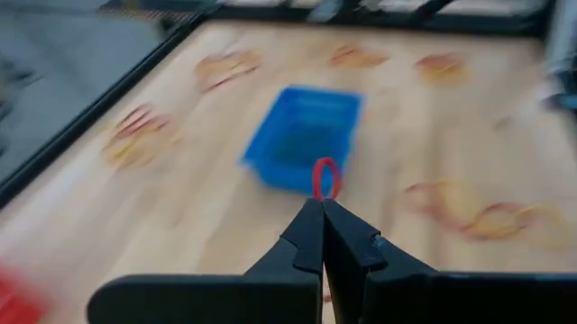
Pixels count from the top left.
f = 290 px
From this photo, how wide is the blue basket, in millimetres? 117 millimeters
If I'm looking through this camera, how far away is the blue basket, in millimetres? 440 millimeters
